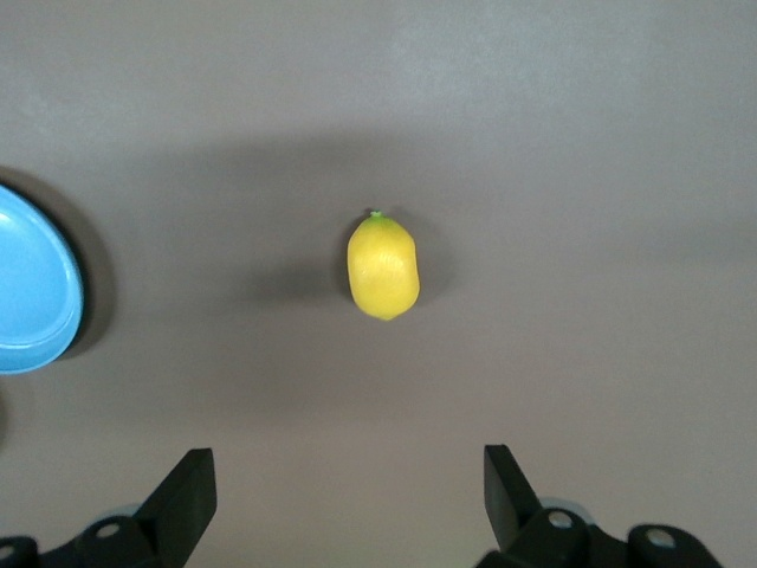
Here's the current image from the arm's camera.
Tell me the sideways offset of the blue plate at column 40, row 277 relative to the end effector.
A) 31 centimetres right
B) 31 centimetres left
B
Would the gripper have to move left or right to meet the lemon at column 382, row 266?
A) right
B) left
A
Does the hand have to go higher or lower in its camera image to point at the lemon at column 382, row 266?
A) down
B) up
B
Forward gap along the gripper's axis between gripper tips and the lemon at column 382, row 266?
A) 20 centimetres
B) 10 centimetres
A
